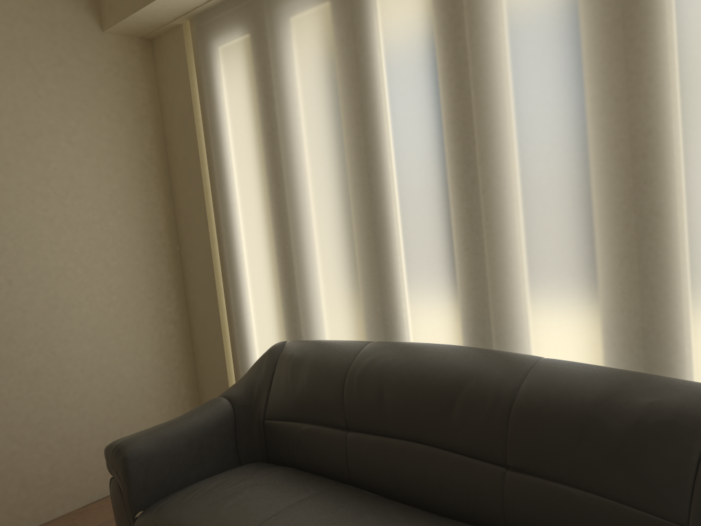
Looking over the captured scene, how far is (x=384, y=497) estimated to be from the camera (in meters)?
2.17

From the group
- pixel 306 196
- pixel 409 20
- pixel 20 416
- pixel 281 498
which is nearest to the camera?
pixel 281 498

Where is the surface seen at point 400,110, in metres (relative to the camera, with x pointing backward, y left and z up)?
(-2.47, -0.20, 0.62)

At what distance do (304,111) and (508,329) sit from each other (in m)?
1.38

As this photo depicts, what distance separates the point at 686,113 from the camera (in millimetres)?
1780

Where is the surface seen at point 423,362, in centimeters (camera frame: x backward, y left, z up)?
(-217, -26, -36)

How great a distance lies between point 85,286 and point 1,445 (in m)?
0.89

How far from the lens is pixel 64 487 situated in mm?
3259

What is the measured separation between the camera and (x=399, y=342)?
2374 millimetres

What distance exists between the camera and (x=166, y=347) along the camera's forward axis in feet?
12.2

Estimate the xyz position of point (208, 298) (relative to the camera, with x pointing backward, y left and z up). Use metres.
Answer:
(-3.64, 0.85, -0.21)

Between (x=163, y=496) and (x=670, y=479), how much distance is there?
183 centimetres

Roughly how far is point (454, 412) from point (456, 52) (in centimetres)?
131

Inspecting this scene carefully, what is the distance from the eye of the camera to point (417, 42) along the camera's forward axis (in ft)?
7.78

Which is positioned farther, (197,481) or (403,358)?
(197,481)

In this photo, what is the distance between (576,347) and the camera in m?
2.11

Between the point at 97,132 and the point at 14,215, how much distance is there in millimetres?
654

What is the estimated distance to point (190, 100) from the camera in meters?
3.48

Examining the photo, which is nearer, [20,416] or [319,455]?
[319,455]

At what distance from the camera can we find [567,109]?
2.01 m

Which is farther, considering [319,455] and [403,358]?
[319,455]

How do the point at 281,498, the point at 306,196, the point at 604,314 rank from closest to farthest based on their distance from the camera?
the point at 604,314, the point at 281,498, the point at 306,196

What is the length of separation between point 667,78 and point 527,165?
0.50m
